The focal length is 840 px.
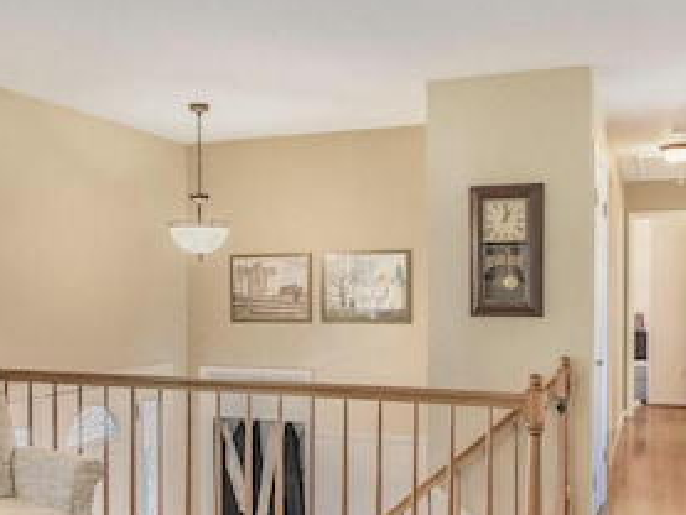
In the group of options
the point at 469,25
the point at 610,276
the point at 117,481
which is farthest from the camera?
the point at 610,276

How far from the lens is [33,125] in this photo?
491 cm

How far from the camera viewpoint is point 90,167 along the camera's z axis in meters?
5.44

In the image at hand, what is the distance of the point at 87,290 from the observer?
5.38 meters

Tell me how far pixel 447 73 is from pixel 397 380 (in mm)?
2368

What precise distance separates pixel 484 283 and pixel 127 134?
2.74m

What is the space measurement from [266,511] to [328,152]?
293 cm

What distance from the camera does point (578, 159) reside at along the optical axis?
4491mm

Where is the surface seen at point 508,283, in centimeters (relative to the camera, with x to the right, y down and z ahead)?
(89, 15, 463)

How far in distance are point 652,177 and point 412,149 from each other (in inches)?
136

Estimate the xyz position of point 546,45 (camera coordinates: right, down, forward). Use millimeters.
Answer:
(932, -976, 4030)

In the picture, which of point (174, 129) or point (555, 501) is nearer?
point (555, 501)

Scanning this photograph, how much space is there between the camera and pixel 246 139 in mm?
6443

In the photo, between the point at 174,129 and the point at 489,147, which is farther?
the point at 174,129

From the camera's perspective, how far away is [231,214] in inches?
256

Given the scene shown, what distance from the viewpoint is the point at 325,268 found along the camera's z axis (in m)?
6.24

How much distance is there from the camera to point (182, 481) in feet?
20.4

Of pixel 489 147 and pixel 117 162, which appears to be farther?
pixel 117 162

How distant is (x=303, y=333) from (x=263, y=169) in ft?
4.20

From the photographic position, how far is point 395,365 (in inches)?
238

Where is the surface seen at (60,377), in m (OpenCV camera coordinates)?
(-1.36, 0.58, 3.94)

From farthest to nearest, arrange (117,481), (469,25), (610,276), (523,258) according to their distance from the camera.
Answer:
(610,276) → (117,481) → (523,258) → (469,25)

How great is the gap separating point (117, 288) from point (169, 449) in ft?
4.36
